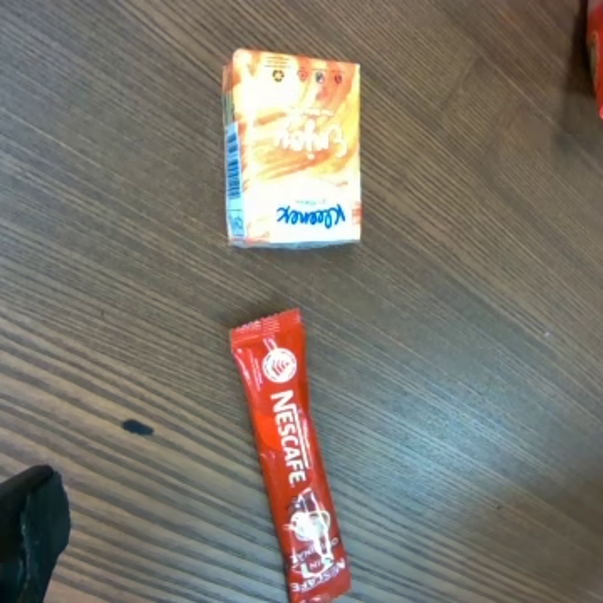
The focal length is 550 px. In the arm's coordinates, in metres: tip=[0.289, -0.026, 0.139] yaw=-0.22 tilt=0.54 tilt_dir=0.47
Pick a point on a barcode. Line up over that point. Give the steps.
Barcode: pixel (235, 225)
Where the gripper would land: (186, 341)
Offset right in the image ≈ 0.018 m
Offset up in the image ≈ 0.050 m
Image right, in the arm's axes = (cos(yaw), sin(yaw)) = (cos(-0.22), sin(-0.22)) = (0.976, -0.218)
Image up, in the arm's axes = (-sin(yaw), cos(yaw)) = (0.218, 0.976)
Move = offset right * image right + offset up * image up = 0.018 * (0.976, -0.218) + 0.050 * (0.218, 0.976) = (0.028, 0.045) m
New position = tip + move = (0.289, -0.026) + (0.028, 0.045) = (0.317, 0.019) m
Length of the move = sqrt(0.028^2 + 0.045^2) = 0.053 m
Lined up to begin with (within 0.02 m)? 0.053 >= 0.02, so no
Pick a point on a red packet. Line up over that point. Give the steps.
Red packet: pixel (265, 340)
Where the gripper would land: (186, 341)
Offset right in the image ≈ 0.032 m
Offset up in the image ≈ 0.000 m
Image right, in the arm's axes = (cos(yaw), sin(yaw)) = (cos(-0.22), sin(-0.22)) = (0.976, -0.218)
Image up, in the arm's axes = (-sin(yaw), cos(yaw)) = (0.218, 0.976)
Move = offset right * image right + offset up * image up = 0.032 * (0.976, -0.218) + 0.000 * (0.218, 0.976) = (0.031, -0.007) m
New position = tip + move = (0.289, -0.026) + (0.031, -0.007) = (0.320, -0.033) m
Length of the move = sqrt(0.031^2 + (-0.007)^2) = 0.032 m
Lined up to begin with (within 0.02 m)? 0.032 >= 0.02, so no
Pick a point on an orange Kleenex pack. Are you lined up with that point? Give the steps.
Orange Kleenex pack: pixel (292, 94)
Where the gripper would land: (186, 341)
Offset right in the image ≈ 0.038 m
Offset up in the image ≈ 0.101 m
Image right, in the arm's axes = (cos(yaw), sin(yaw)) = (cos(-0.22), sin(-0.22)) = (0.976, -0.218)
Image up, in the arm's axes = (-sin(yaw), cos(yaw)) = (0.218, 0.976)
Move = offset right * image right + offset up * image up = 0.038 * (0.976, -0.218) + 0.101 * (0.218, 0.976) = (0.059, 0.090) m
New position = tip + move = (0.289, -0.026) + (0.059, 0.090) = (0.348, 0.064) m
Length of the move = sqrt(0.059^2 + 0.090^2) = 0.108 m
Lined up (within 0.02 m)? 0.108 >= 0.02, so no
